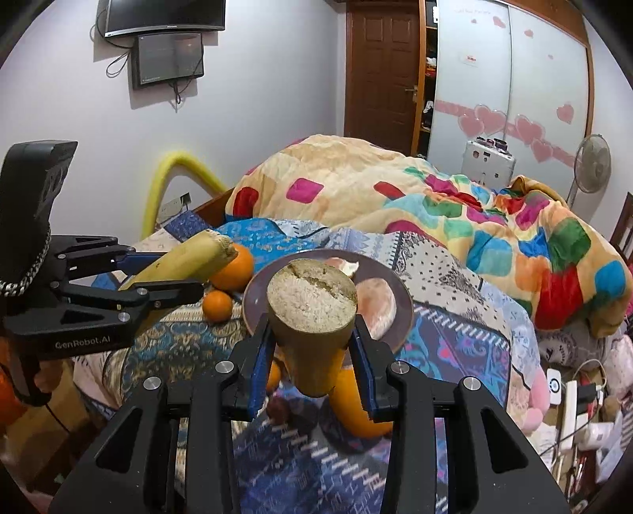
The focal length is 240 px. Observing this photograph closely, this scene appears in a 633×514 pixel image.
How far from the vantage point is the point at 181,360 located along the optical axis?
0.219m

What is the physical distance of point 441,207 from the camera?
0.610m

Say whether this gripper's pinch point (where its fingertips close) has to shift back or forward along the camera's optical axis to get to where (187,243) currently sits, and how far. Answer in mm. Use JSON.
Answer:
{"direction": "forward", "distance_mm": 32}

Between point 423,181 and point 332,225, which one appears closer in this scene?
point 332,225

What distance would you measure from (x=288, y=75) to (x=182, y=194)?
4.243 ft

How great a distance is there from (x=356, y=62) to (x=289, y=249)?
8.844ft

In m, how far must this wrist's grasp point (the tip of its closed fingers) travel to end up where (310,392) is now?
0.046

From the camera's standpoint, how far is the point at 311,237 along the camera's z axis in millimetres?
529

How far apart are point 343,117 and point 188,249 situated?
2851mm

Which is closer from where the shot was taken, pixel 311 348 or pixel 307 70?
pixel 311 348

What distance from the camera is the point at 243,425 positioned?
17.1cm

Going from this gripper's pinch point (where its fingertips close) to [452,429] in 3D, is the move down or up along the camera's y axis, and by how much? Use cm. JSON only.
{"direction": "down", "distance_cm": 1.8}

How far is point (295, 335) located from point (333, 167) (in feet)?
2.330

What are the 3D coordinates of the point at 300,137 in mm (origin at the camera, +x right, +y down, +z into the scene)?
(-84, -1154, 2045)

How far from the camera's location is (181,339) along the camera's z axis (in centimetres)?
24.1

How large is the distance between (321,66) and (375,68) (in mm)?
570

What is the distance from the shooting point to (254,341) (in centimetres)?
9.5

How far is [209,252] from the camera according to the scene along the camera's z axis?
6.39 inches

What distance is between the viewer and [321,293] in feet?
0.338

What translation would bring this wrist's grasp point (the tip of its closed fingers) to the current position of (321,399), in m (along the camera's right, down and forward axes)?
(0.010, 0.086, 0.066)

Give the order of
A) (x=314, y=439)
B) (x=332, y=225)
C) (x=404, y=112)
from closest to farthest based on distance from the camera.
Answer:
(x=314, y=439) → (x=332, y=225) → (x=404, y=112)

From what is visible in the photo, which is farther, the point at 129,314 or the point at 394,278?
the point at 394,278

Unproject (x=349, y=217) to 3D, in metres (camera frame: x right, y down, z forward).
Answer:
(0.093, -0.104, 0.561)

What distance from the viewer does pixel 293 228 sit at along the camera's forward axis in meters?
0.514

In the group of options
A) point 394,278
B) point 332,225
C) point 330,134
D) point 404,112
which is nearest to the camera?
point 394,278

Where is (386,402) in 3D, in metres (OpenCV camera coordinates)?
(0.024, 0.043, 0.064)

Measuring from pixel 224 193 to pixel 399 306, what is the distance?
0.719 m
